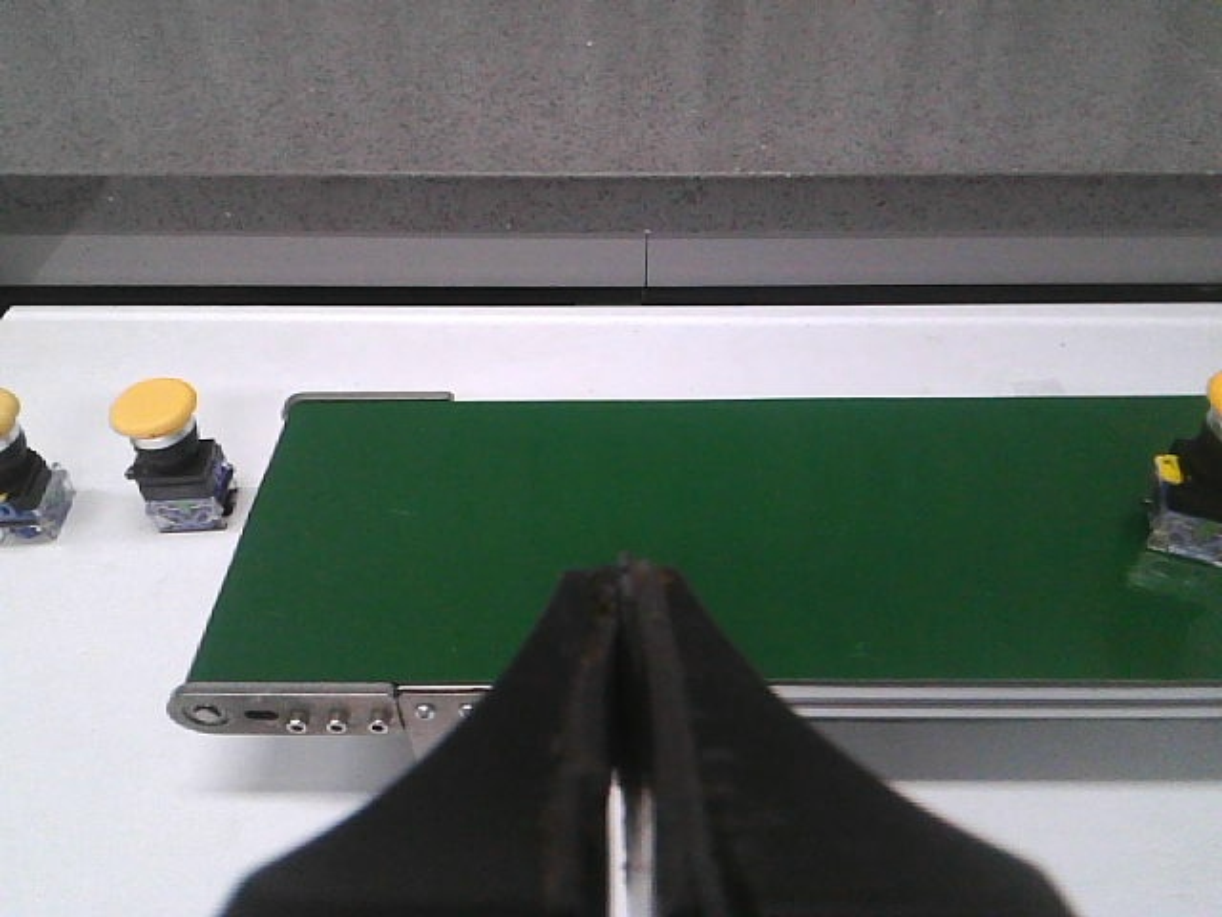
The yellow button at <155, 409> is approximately 0.036 m in width.
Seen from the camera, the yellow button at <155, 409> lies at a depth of 0.429 m.
